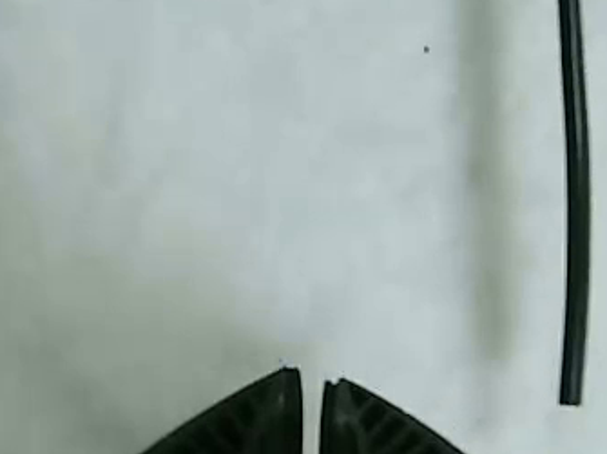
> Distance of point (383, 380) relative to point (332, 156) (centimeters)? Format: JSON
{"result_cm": 4.1}
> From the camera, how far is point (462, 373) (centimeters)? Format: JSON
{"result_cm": 14.4}
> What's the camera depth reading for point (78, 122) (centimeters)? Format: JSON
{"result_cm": 14.6}
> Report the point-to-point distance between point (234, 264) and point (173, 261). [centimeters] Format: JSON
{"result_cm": 1.1}
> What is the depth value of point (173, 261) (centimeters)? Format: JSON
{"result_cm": 14.3}
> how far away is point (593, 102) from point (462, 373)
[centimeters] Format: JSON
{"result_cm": 5.4}
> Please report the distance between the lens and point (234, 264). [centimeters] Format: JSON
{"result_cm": 14.4}
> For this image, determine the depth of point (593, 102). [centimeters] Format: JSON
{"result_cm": 14.8}
